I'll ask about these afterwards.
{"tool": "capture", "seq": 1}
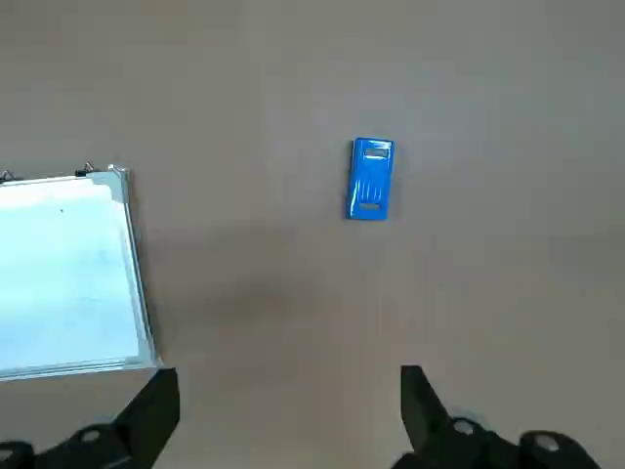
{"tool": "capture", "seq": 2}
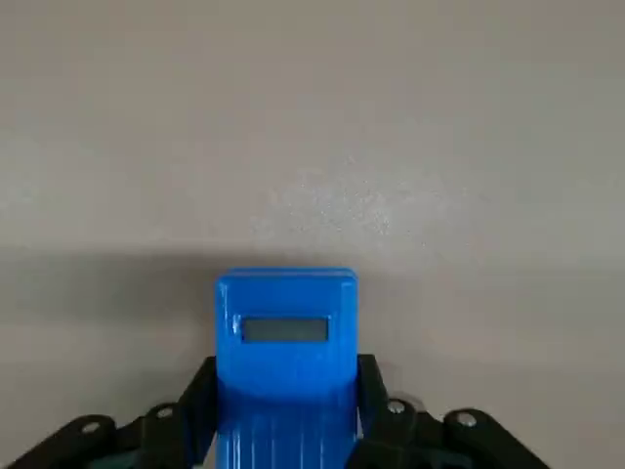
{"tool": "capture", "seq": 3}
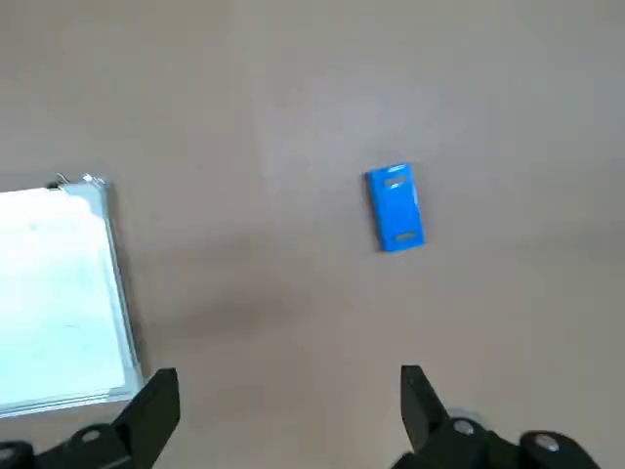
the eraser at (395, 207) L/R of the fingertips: Right
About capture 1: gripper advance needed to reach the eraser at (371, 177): 36.7 centimetres
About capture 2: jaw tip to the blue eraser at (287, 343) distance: 2.9 centimetres
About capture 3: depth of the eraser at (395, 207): 48.2 centimetres
